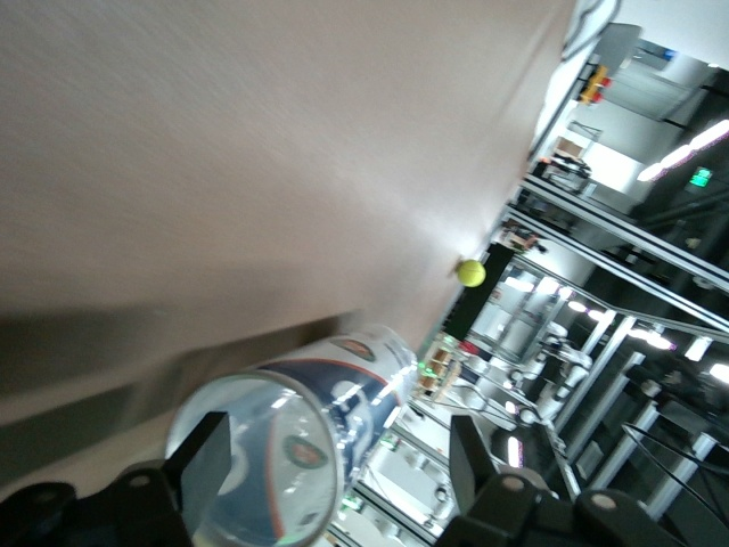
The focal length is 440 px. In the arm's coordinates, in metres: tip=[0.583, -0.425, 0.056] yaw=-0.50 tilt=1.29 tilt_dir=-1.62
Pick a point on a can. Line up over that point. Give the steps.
Can: pixel (310, 413)
Where the gripper would land: (238, 374)
Offset right in the image ≈ 0.004 m
Offset up in the image ≈ -0.014 m
Image right, in the arm's axes = (cos(yaw), sin(yaw)) = (cos(-0.50), sin(-0.50)) = (0.878, -0.479)
Image up, in the arm's axes = (-sin(yaw), cos(yaw)) = (0.479, 0.878)
Move = offset right × image right + offset up × image up = 0.004 × (0.878, -0.479) + (-0.014) × (0.479, 0.878) = (-0.003, -0.014) m
Goal = tip + move = (0.583, -0.425) + (-0.003, -0.014) = (0.580, -0.439) m
Length of the move = √((-0.003)² + (-0.014)²) = 0.014 m
Lined up before the move (within 0.02 m)? 0.014 < 0.02, so yes
